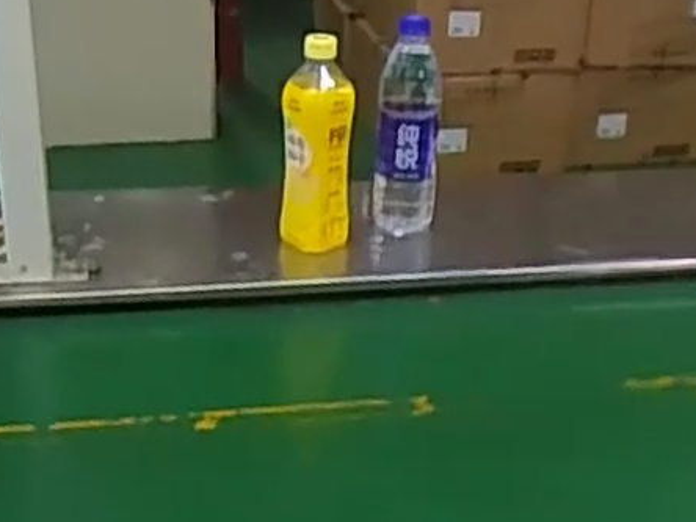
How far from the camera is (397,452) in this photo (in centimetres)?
104.9

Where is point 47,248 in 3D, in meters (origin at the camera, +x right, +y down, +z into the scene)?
(-0.291, -0.012, 1.030)

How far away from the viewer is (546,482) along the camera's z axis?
1.052 m

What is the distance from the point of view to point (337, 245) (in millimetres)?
1104

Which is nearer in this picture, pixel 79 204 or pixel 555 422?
pixel 555 422

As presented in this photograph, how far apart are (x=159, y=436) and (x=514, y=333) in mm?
372

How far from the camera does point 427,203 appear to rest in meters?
1.161

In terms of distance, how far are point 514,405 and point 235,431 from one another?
280mm

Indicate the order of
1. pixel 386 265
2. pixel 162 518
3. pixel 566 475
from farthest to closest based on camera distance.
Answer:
pixel 386 265 > pixel 566 475 > pixel 162 518

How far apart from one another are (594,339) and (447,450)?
0.185 m

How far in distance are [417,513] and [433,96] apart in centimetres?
41.8

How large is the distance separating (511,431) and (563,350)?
9.7 centimetres

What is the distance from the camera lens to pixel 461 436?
106.2cm

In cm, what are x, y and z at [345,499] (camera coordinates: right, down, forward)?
(-0.2, 22.4, 102.2)

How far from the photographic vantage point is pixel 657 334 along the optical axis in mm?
1076

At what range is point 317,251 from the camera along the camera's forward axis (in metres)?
1.096

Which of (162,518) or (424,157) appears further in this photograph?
(424,157)

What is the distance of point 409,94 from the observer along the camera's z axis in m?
1.117

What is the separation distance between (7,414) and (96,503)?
7.93 inches

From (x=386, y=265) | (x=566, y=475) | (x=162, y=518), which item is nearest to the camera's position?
(x=162, y=518)

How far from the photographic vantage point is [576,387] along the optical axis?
1072 millimetres

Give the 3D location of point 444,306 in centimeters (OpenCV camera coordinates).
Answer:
(9.7, 4.5, 108.7)

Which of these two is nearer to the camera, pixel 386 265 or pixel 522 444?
pixel 522 444
